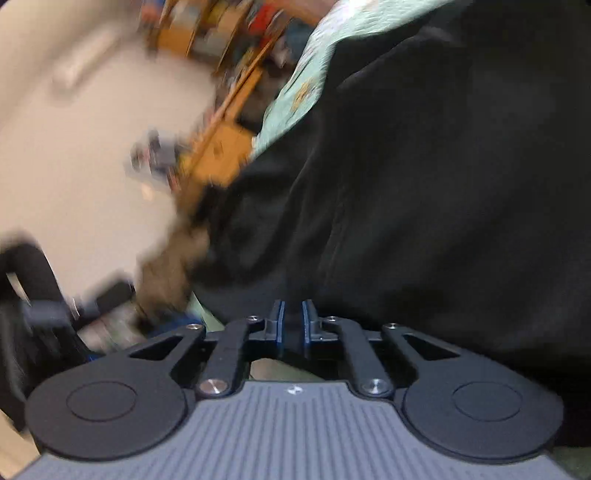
The camera is separated from the spot at (221,52) by 2.00 m.
From the camera's viewpoint, the closer of the spot at (179,247) and the spot at (219,90) is the spot at (179,247).
The segment joining the spot at (179,247) and the spot at (107,222) has a length of 0.65 m.
The range from the camera to the spot at (69,229) is 1.39 m.
The real-world distance between the spot at (115,59) and the spot at (69,229) is approximately 1.68 m.
Along the camera's viewing axis, the spot at (107,222) is 1.55 m out.
The camera sees the spot at (118,209) at a depth of 1.60 m.
